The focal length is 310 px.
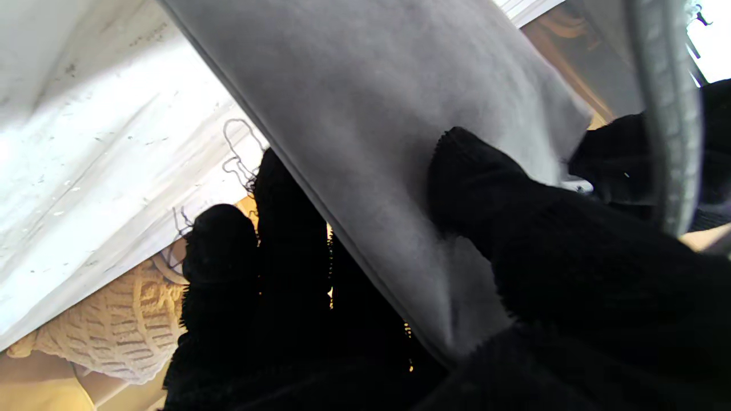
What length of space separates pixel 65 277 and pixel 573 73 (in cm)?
99.6

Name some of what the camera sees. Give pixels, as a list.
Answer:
- pouch (389, 143)

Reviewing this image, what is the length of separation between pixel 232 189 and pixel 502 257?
1.398ft

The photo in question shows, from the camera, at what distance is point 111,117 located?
0.167m

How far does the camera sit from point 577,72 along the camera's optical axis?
2.431ft

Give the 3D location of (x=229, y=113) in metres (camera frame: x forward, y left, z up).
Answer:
(0.242, 0.104, 0.071)

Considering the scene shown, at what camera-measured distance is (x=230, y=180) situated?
0.390m

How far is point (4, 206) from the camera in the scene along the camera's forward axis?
17.5 centimetres

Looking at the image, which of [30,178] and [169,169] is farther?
[169,169]

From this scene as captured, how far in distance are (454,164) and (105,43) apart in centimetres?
14.9

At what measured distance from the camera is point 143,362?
0.442 metres

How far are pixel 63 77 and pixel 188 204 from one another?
0.261 m

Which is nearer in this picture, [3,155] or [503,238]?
[503,238]

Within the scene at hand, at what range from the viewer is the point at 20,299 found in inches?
12.08

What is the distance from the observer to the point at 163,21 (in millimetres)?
136

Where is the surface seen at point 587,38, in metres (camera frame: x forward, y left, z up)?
(0.779, -0.564, 0.421)

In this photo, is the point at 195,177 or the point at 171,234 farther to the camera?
the point at 171,234

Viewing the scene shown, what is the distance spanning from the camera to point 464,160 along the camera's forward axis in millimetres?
84
